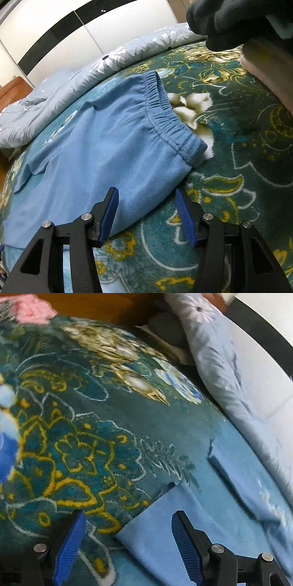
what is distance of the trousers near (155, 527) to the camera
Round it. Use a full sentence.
From where the picture was taken, the trousers near (155, 527) is about 14 centimetres away.
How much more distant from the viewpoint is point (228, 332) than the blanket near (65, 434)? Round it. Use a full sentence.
In this image, point (228, 332) is behind the blanket near (65, 434) by roughly 52 centimetres.
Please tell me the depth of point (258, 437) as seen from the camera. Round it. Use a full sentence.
The distance from the camera to point (258, 437) is 54 centimetres.
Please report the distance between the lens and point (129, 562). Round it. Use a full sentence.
From the lens, point (129, 562) is about 11 centimetres away.
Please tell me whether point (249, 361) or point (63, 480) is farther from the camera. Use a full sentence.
Out of point (249, 361) and point (63, 480), the one further from the camera is point (249, 361).
